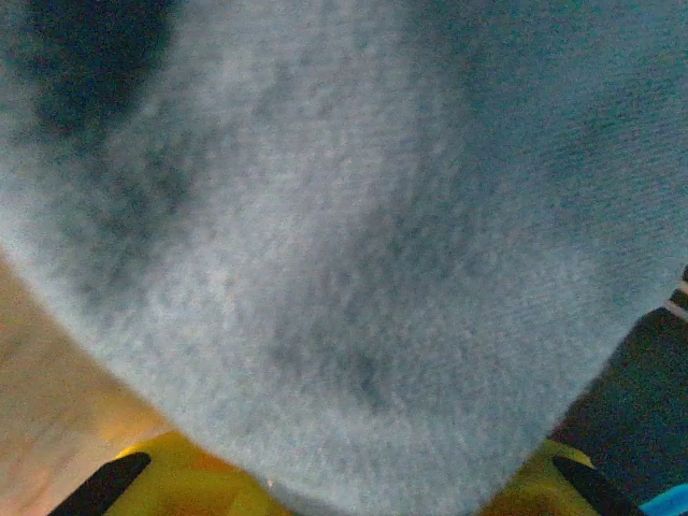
i need the depth for pixel (276, 329)
(in centimeters)
=> 5.2 centimeters.
Can you tell me which is farther away, pixel (313, 212) or pixel (584, 431)?
=> It's pixel (584, 431).
From the camera's point of view, is pixel (321, 425) or pixel (686, 346) farther away?
=> That's pixel (686, 346).
Tell me the distance between the camera and pixel (673, 317). (in centimeters)
=> 30.2 centimeters or so.
Depth reading at pixel (169, 376)? (in centimeters)
=> That's 5.2 centimeters.
